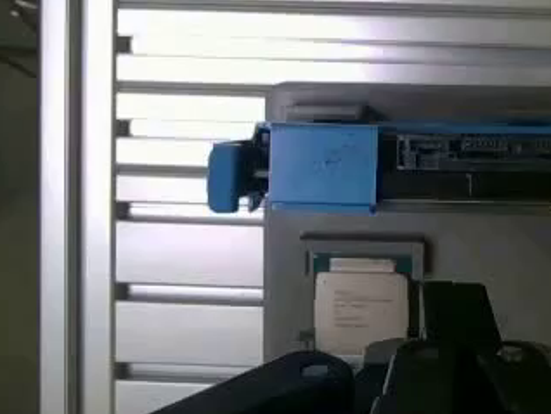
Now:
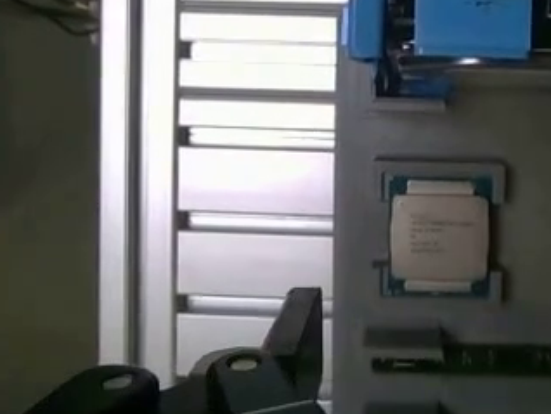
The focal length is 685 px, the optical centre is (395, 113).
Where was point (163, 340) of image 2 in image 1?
[102, 407]
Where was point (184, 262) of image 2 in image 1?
[122, 333]
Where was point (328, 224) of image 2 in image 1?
[260, 294]
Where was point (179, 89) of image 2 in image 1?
[116, 166]
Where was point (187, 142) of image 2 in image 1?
[126, 216]
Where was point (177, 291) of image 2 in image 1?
[116, 360]
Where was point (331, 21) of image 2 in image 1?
[261, 102]
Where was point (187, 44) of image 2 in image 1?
[125, 122]
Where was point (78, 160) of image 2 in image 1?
hidden
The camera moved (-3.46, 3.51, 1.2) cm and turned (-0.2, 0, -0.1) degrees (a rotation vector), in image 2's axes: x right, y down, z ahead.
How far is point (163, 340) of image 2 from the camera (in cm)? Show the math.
Same point in image 1: (102, 407)
Lens distortion: small
With the camera's turn undone = (102, 407) rotated by (0.2, 0, 0.1) degrees = (102, 404)
Parallax in y = 404 - 340 = 64 px
Pixels from centre = 404 - 113 = 291 px
Depth = (focal length · move down - pixels from centre · move ahead) / parallax = (685 · 3.51 - 291 · 1.2) / 64 = (2404.35 - 349.2) / 64 = 2055.15 / 64 = 32.1 cm
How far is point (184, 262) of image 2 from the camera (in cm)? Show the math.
Same point in image 1: (122, 333)
Lens distortion: small
With the camera's turn undone = (122, 333) rotated by (0.2, 0, 0.1) degrees = (122, 330)
Parallax in y = 330 - 262 = 68 px
Pixels from centre = 330 - 113 = 217 px
Depth = (focal length · move down - pixels from centre · move ahead) / parallax = (685 · 3.51 - 217 · 1.2) / 68 = (2404.35 - 260.4) / 68 = 2143.95 / 68 = 31.5 cm
